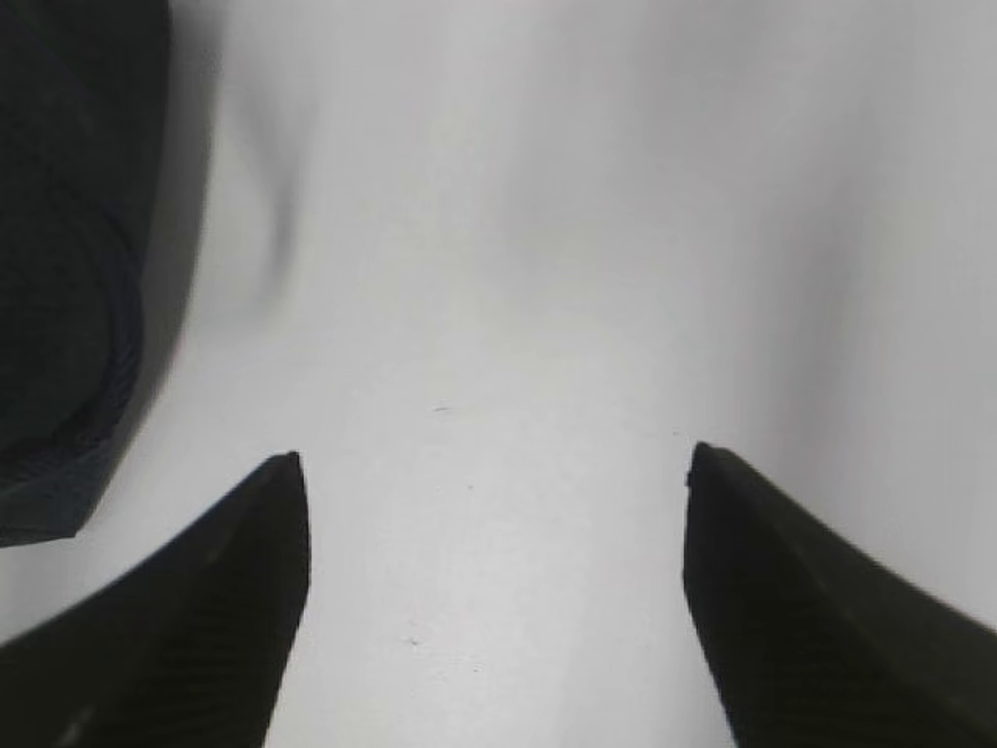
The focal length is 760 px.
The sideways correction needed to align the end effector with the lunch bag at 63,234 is 14.8 cm left.
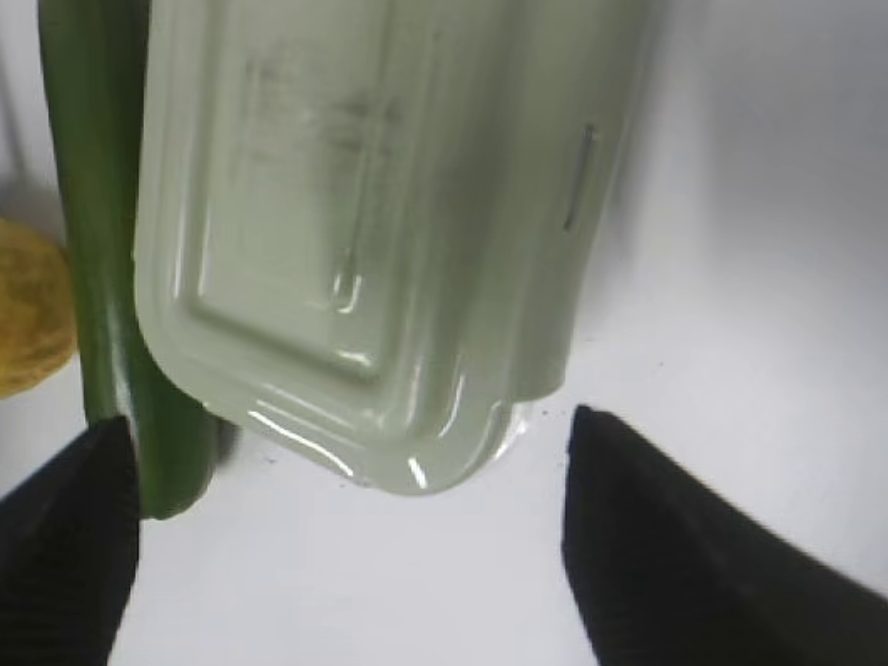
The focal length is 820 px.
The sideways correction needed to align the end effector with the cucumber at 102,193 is 6.7 cm left.
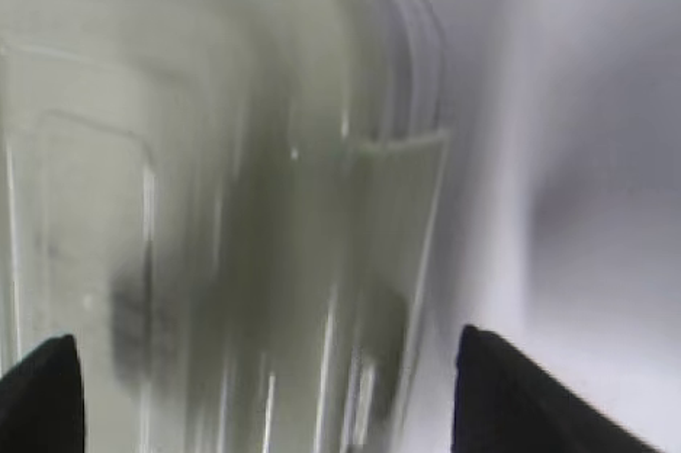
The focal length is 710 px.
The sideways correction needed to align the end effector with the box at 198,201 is 1.0 cm left.
